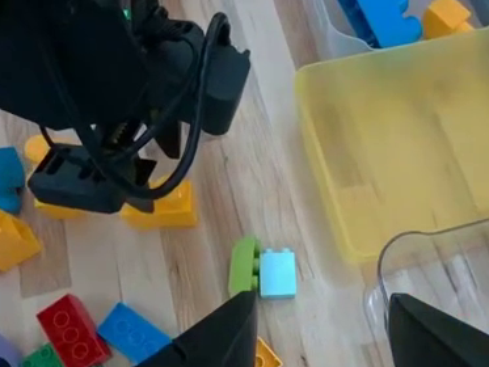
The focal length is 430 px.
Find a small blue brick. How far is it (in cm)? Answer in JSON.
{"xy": [129, 332], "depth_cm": 36.8}
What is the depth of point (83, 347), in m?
0.355
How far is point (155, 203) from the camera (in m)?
0.376
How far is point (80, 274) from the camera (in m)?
0.394
